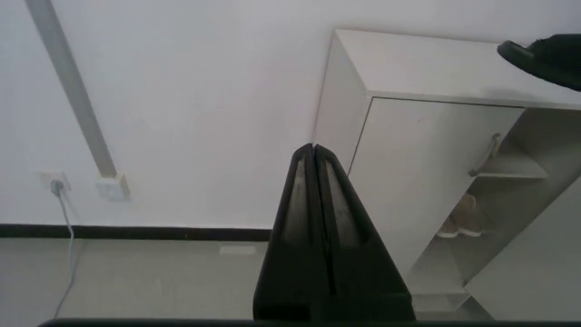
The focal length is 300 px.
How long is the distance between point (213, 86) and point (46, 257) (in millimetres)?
847

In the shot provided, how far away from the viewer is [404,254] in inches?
28.95

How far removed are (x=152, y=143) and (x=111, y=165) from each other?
0.492 ft

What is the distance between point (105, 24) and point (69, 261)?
0.803m

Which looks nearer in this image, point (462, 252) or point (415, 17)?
point (415, 17)

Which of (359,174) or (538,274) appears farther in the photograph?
(538,274)

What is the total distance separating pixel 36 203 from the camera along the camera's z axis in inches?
36.26

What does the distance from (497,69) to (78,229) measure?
1.254 meters

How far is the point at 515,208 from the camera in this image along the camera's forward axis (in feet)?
2.504

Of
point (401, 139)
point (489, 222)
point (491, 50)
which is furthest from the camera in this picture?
point (489, 222)

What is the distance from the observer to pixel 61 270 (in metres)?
0.968

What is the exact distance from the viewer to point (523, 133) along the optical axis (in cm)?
75.0

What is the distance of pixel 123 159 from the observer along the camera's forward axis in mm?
826

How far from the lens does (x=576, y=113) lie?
2.015ft

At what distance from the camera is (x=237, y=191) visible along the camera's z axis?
3.073 ft

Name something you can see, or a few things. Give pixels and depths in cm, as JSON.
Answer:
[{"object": "cabinet", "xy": [436, 63], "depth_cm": 52.2}]

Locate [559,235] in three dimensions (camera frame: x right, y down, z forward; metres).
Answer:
(0.613, 0.154, 0.663)

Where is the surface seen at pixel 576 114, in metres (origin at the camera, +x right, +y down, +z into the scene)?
(0.602, -0.110, 0.615)
